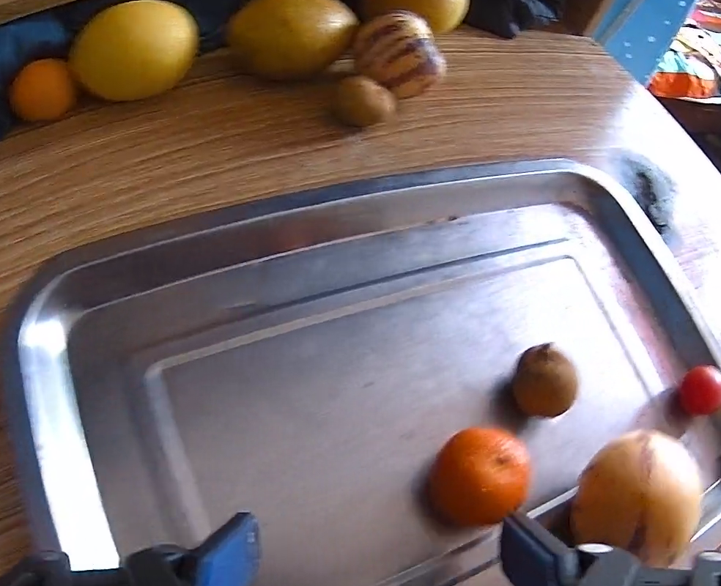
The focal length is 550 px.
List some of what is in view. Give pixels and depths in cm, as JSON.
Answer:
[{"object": "striped pepino melon", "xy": [634, 496], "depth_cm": 14.5}, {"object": "cherry tomato", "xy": [702, 389], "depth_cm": 21.2}, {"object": "orange mandarin", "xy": [482, 476], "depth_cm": 16.1}, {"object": "small brown fruit", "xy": [545, 381], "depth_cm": 19.0}, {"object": "steel tray", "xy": [37, 353], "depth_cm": 16.8}]

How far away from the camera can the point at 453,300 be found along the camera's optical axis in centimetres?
22.6

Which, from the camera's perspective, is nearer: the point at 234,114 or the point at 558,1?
the point at 234,114

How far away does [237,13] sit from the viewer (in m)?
0.251

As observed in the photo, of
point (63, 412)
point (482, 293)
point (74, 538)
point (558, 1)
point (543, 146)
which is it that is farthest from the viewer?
point (558, 1)

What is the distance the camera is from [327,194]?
224 millimetres

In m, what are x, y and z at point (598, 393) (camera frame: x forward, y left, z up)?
(0.217, -0.103, -0.041)

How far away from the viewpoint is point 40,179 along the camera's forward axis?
0.726ft

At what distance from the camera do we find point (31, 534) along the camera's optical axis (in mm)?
134

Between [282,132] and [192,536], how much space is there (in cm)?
18.9

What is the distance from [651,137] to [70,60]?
14.31 inches

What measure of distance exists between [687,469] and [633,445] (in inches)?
0.83

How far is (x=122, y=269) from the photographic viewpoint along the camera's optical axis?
0.192 m

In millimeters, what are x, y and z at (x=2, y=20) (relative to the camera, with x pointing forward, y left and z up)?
(202, 175, 145)

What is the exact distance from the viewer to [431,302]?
22.3 cm

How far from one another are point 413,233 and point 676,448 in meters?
0.140

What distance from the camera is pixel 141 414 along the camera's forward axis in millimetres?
175
